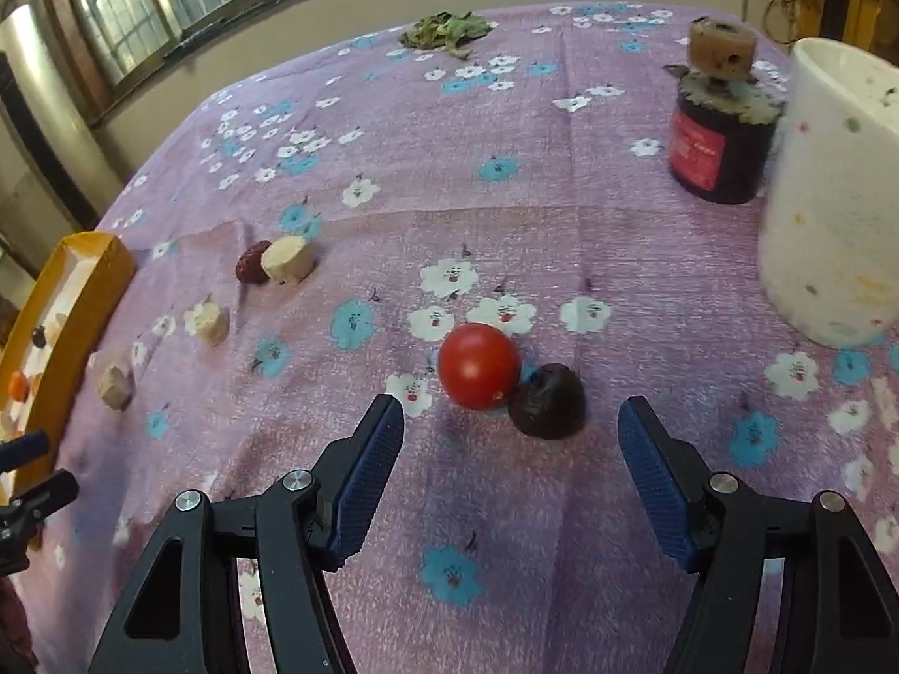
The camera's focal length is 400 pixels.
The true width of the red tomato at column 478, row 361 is 29 mm.
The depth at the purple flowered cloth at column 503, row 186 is 214 mm.
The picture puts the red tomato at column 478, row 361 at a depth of 129 mm.
